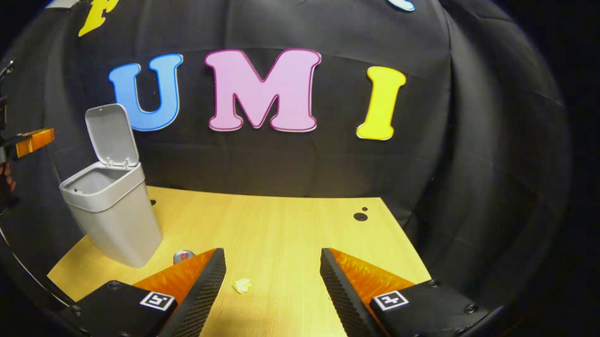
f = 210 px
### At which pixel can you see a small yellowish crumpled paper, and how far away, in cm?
(242, 284), 38.5 centimetres

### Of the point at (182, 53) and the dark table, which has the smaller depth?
I don't see the dark table anywhere in the frame.

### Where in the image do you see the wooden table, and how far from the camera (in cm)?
(295, 230), 61.2 centimetres

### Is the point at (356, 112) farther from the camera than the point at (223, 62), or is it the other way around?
the point at (356, 112)

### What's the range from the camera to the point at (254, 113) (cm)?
approx. 60.4 centimetres

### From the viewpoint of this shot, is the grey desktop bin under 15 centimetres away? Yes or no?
no

